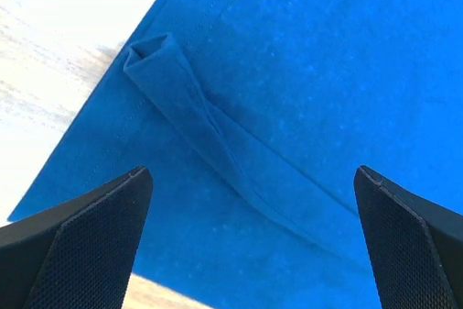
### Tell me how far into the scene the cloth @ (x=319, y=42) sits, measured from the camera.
~19.6 cm.

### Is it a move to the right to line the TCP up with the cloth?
Yes.

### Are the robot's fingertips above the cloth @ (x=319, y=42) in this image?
No.

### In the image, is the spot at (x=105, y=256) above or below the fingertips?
Below.

